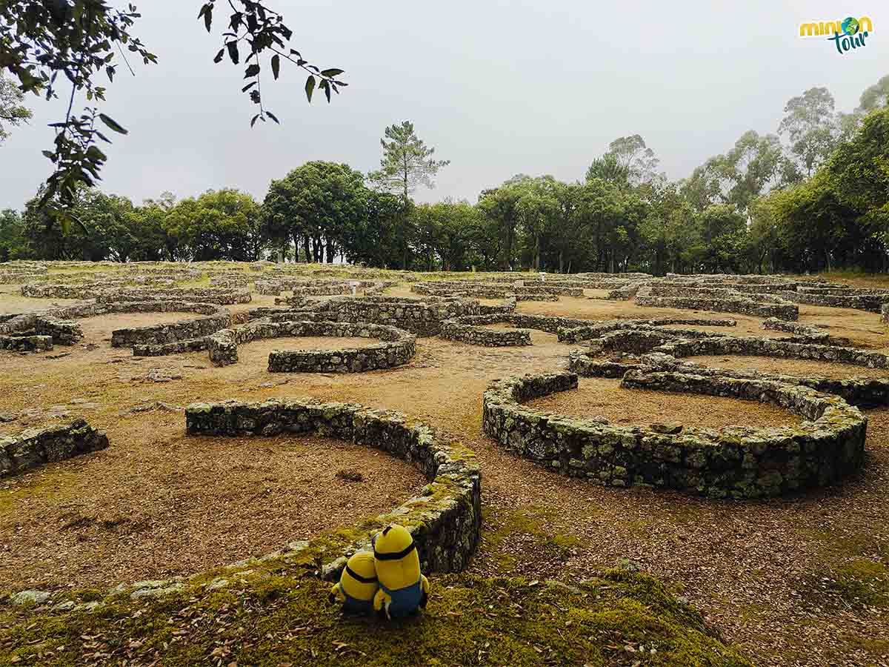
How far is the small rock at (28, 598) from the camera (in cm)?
446.5
